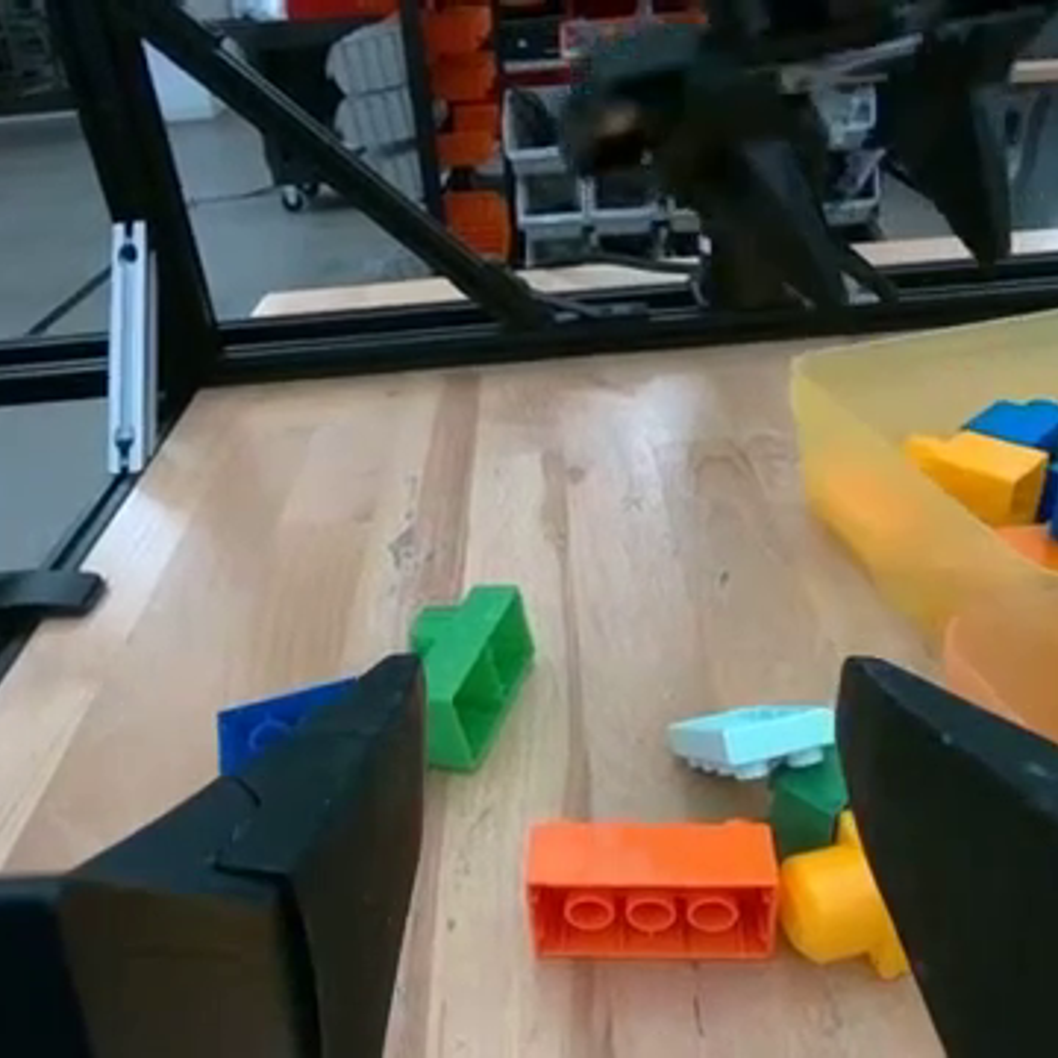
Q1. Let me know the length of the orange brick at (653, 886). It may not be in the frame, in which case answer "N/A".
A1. Roughly 63 millimetres

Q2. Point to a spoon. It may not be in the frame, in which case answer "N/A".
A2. N/A

